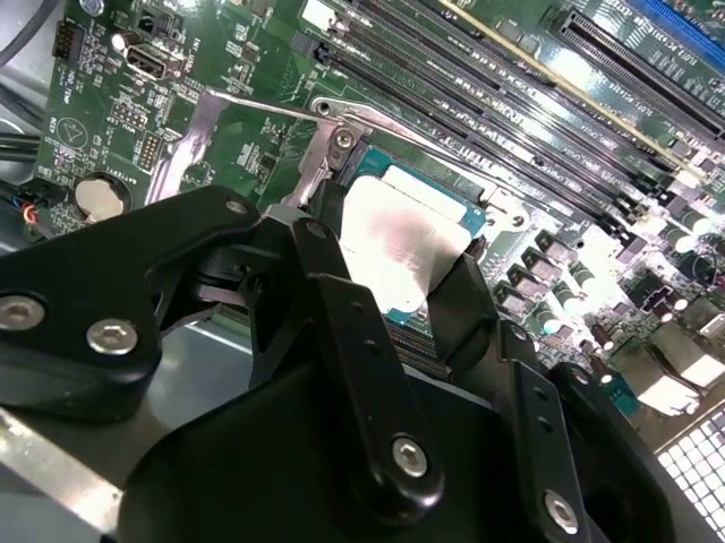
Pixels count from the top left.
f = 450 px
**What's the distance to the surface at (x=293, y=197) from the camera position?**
Roughly 183 millimeters.

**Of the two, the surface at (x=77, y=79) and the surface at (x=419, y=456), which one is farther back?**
The surface at (x=77, y=79) is further away.

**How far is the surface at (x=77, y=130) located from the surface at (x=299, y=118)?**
Just about 91 millimeters.

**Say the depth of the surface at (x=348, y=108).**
Roughly 170 millimeters.

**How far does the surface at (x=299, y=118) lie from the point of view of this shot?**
172 millimeters from the camera.

